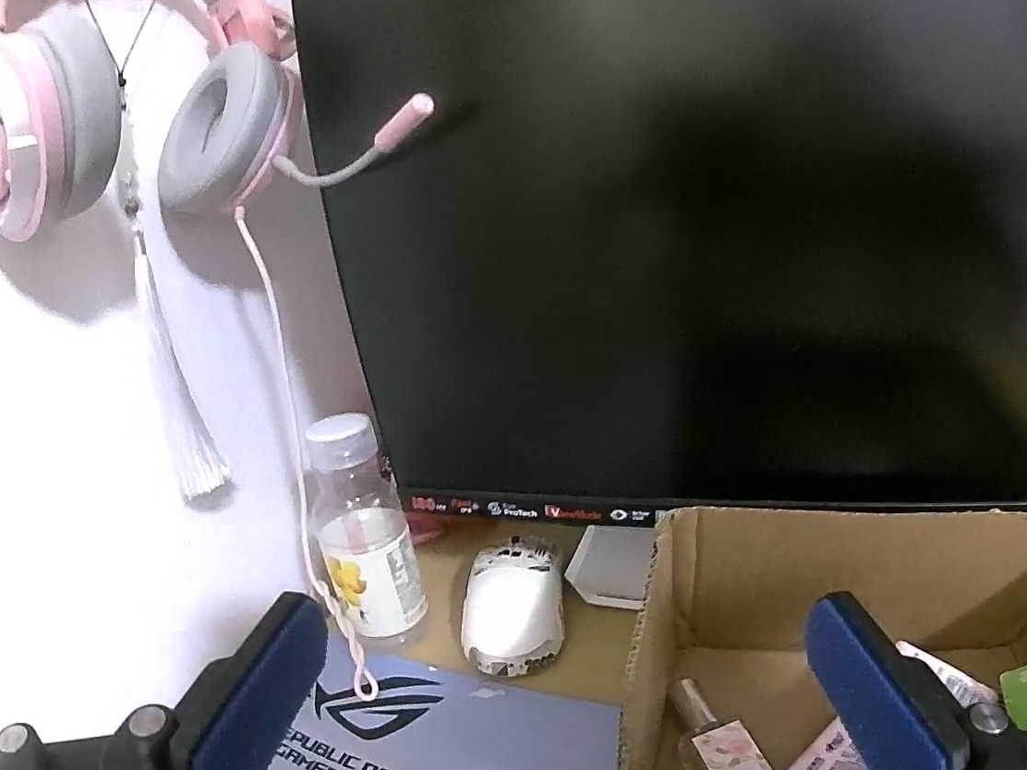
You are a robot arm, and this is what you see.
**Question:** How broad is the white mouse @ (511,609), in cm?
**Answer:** 5.9 cm

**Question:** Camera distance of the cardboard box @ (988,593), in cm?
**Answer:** 23.9 cm

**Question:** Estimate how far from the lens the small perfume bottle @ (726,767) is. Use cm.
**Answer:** 21.2 cm

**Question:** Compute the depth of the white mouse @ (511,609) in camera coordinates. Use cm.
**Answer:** 31.9 cm

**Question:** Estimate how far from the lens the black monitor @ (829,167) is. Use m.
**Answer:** 0.180 m

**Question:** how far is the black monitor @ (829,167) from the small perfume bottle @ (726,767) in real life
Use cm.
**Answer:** 24.9 cm

